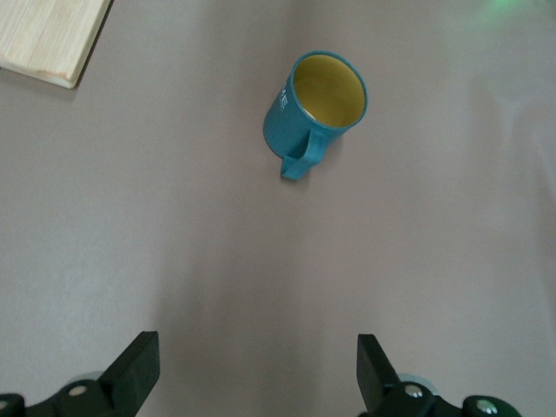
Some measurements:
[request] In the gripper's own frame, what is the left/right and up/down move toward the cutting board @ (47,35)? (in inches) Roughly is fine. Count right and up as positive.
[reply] [-8, 8]
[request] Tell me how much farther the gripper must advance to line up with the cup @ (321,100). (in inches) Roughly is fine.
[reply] 8
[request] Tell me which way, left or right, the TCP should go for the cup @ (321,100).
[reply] right
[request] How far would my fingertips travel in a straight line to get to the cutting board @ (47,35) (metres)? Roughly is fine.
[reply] 0.34
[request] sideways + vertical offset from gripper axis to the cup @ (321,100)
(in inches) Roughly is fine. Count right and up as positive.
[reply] [2, 6]
